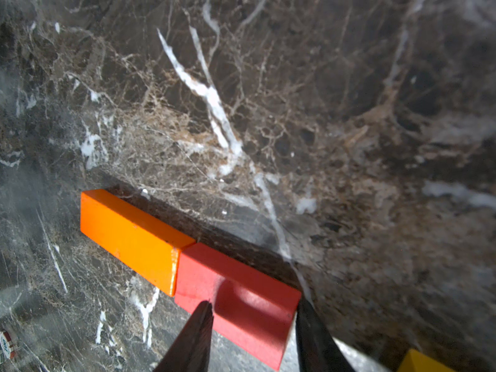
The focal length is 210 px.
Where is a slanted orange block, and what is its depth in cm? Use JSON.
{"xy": [147, 244], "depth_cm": 11.7}
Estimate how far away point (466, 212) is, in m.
0.07
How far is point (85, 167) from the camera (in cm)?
15.9
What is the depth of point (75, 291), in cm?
19.4
